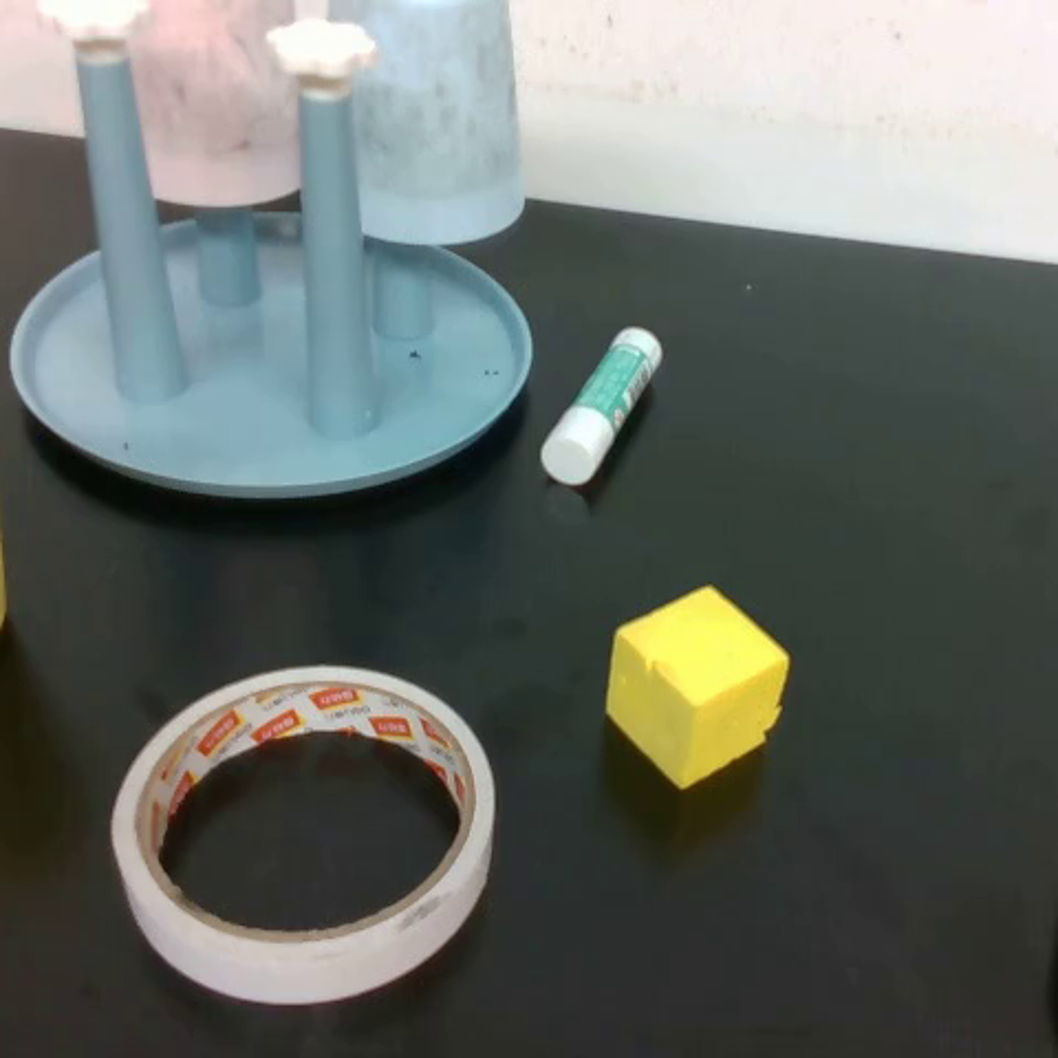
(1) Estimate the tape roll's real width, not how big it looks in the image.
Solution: ~8.7 cm
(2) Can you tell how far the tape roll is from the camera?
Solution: ~29.5 cm
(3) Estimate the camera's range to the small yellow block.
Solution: ~34.9 cm
